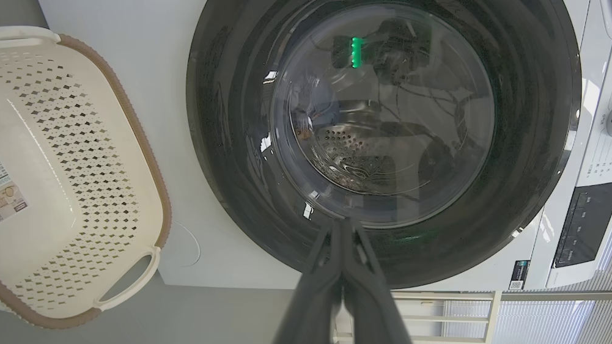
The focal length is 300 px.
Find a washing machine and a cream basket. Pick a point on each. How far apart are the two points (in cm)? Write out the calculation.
Washing machine: at (371, 91), depth ~ 38.4 cm
Cream basket: at (64, 200), depth ~ 40.6 cm
Difference in the image plane ~ 45.4 cm
Depth difference = 40.6 - 38.4 = 2.2 cm
Distance = sqrt(difference in the image plane**2 + depth difference**2) = sqrt(45.4**2 + 2.2**2) = 45.5 cm
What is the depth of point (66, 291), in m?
0.333
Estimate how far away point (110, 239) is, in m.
0.405
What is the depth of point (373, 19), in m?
0.333
